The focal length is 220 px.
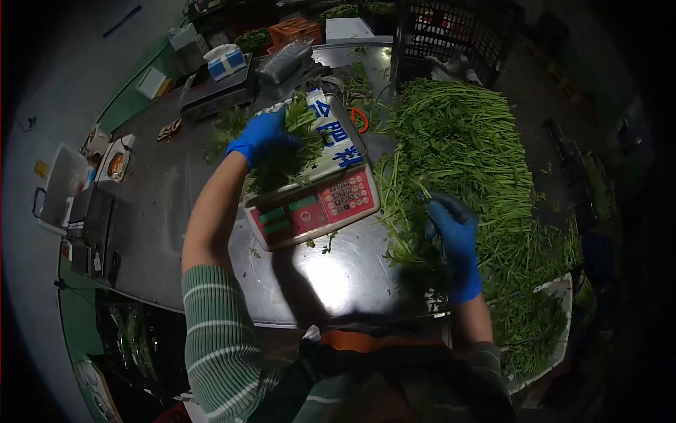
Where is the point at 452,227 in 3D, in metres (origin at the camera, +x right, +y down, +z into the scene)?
(0.149, 0.015, 0.236)

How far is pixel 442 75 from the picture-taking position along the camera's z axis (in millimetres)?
619

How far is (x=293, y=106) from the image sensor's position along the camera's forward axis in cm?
37.4

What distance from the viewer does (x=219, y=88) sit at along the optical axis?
0.67 meters

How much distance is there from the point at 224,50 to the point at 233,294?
2.742ft

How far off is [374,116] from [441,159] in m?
0.31

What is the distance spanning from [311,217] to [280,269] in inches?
6.27

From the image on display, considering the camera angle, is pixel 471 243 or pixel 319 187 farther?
pixel 319 187

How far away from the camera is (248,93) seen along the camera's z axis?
2.287ft

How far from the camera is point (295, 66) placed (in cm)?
70.5

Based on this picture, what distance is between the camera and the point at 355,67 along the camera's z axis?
2.350 feet

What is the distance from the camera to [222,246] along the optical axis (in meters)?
0.27

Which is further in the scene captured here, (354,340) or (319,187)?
(319,187)

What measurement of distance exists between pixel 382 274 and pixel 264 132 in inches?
15.75

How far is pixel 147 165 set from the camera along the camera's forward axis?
69.2cm

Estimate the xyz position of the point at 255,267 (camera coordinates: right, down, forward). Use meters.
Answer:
(-0.196, 0.135, 0.526)

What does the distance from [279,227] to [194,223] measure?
28.7 cm

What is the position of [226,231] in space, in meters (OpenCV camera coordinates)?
(-0.147, 0.023, 0.276)

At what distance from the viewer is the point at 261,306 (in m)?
0.50

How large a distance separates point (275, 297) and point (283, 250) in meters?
0.12
